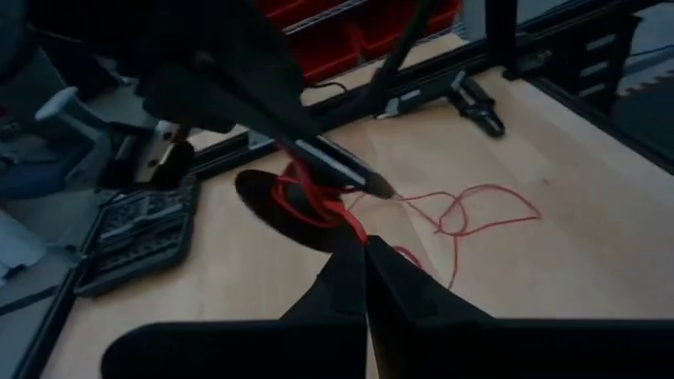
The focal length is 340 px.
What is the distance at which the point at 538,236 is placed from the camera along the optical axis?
331mm

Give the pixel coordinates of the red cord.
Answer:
(358, 225)

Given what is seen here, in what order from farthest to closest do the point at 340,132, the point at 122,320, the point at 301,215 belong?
the point at 340,132
the point at 122,320
the point at 301,215

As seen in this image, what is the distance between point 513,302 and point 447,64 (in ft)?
1.423

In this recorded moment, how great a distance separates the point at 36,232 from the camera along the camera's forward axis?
231.2 cm

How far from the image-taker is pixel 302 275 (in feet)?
1.274

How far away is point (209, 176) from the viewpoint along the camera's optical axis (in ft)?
1.949

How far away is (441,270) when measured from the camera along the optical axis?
1.116 feet

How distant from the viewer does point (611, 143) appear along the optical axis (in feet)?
1.249

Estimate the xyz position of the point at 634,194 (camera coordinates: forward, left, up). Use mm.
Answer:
(330, -290, -2)

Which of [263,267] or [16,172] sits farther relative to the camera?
[16,172]

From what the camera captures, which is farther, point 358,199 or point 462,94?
point 462,94

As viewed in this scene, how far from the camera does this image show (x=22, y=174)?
5.652ft

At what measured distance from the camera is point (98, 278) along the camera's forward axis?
1.546ft

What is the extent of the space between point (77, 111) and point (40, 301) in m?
1.028

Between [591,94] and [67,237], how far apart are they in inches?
106.11

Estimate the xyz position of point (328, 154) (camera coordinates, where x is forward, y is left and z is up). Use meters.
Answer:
(0.160, 0.005, 0.018)

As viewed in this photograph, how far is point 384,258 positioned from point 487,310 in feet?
0.849
